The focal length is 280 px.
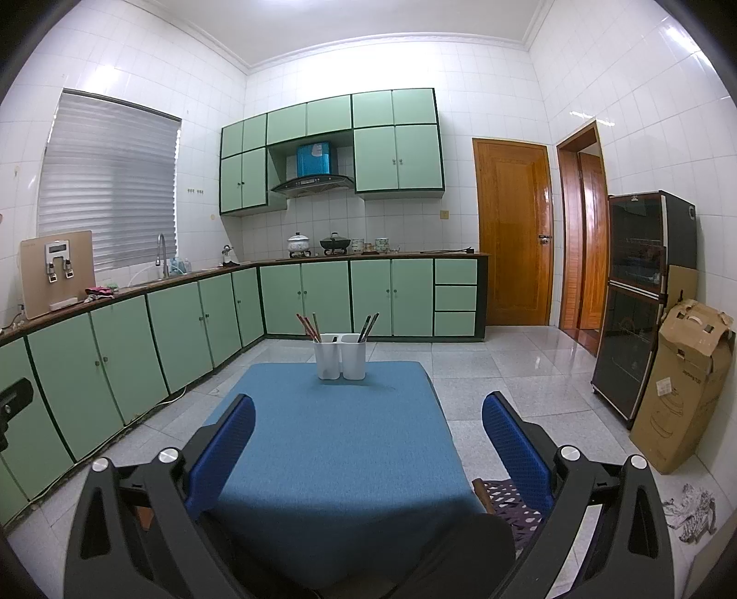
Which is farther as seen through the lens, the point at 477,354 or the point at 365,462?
the point at 477,354

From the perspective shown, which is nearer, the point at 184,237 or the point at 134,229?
the point at 134,229

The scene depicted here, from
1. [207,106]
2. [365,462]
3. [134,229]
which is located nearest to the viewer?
[365,462]

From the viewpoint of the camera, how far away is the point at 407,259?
2347 millimetres

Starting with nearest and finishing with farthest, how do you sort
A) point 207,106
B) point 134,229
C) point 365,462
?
point 365,462 < point 134,229 < point 207,106

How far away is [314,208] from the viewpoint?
2911 mm

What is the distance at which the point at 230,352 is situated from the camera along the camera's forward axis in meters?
2.171

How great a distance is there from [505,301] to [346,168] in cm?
221.5

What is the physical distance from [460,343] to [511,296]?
2.985 ft

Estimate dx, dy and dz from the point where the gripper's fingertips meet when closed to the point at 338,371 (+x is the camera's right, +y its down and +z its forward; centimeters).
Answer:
(-9.2, 13.4, 69.8)

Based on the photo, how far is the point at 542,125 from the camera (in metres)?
2.189

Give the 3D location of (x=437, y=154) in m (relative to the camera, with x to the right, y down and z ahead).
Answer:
(0.599, -1.395, 2.146)

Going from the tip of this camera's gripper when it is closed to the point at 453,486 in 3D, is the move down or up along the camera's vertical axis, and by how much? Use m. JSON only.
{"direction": "down", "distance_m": 0.260}

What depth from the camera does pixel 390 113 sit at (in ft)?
6.912

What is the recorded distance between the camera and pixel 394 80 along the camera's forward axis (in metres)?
2.361

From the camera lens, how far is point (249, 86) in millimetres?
2599

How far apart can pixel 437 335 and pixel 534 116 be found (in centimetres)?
272.0

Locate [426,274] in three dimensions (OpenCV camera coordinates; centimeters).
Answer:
(48.9, -33.1, 234.9)

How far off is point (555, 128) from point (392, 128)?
1.850 m

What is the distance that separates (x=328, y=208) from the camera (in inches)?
113.59

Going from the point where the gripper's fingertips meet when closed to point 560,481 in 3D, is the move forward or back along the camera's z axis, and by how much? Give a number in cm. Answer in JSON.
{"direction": "back", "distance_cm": 7.1}

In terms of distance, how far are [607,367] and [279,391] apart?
5.613ft

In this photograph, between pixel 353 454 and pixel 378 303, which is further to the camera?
pixel 378 303

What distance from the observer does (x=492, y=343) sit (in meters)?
2.373

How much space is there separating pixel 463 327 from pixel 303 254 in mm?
1697

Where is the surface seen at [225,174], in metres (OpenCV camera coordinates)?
(-1.573, -1.526, 2.534)

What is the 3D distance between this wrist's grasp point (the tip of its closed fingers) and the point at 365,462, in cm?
43.2
